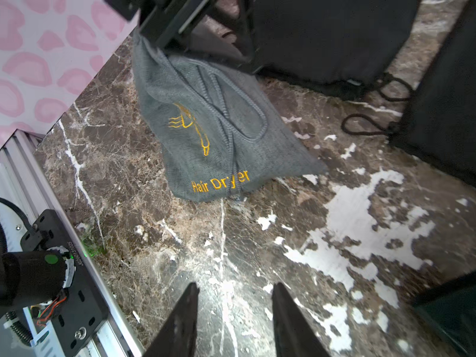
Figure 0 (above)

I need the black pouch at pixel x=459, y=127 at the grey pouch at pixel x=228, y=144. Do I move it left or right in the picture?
Left.
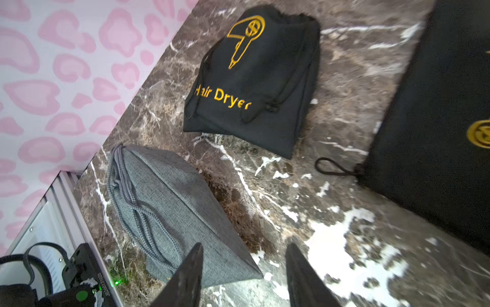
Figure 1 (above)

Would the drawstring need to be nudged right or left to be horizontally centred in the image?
Left.
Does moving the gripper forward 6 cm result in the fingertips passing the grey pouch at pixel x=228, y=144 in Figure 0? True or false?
False.
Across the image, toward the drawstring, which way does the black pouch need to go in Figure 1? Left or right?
Right.
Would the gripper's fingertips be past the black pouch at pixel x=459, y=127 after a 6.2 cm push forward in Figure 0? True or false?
False.
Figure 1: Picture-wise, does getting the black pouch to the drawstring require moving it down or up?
Down.
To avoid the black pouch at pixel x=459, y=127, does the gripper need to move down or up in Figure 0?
Down.
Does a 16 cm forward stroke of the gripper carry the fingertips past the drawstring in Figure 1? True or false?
True.
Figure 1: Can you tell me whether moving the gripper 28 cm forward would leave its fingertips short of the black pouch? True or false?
False.
